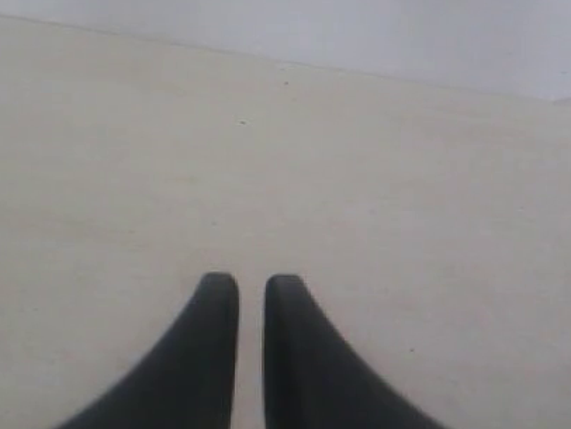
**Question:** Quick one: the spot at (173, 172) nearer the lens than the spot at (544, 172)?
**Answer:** yes

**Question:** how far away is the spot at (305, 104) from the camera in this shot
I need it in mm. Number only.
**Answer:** 616

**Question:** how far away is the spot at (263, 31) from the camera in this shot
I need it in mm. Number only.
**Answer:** 671

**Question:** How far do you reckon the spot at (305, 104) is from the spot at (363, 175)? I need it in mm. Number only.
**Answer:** 110

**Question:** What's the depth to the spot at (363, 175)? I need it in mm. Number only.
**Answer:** 540

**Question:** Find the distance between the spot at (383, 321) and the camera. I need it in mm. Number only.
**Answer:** 414

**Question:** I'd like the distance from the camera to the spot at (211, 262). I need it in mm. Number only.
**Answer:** 426

